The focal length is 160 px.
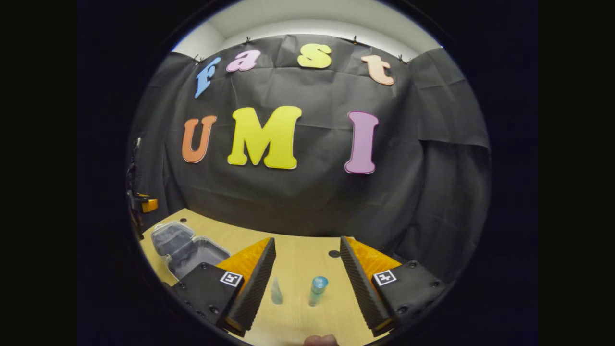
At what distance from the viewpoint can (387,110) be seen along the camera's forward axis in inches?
25.71

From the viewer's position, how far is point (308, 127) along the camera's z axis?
0.65 meters

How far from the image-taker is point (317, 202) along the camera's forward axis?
0.68 m

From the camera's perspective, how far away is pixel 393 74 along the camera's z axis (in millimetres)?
671

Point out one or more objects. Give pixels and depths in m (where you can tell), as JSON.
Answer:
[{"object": "table", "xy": [298, 254], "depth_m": 0.549}, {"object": "blue cap", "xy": [316, 290], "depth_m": 0.239}, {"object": "small clear bottle", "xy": [276, 291]}]

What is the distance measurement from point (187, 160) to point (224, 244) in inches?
24.75

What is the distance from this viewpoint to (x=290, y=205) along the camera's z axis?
2.243ft

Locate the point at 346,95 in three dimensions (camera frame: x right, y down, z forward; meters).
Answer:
(0.194, -0.458, 0.656)

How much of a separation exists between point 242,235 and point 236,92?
88.8 cm

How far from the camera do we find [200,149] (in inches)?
28.36

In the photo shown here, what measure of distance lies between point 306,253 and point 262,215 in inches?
11.88

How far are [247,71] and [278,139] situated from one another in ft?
1.97

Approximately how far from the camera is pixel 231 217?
711 mm

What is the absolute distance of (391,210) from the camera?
696 millimetres

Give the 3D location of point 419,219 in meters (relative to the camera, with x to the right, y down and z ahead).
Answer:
(0.657, 0.294, 0.683)
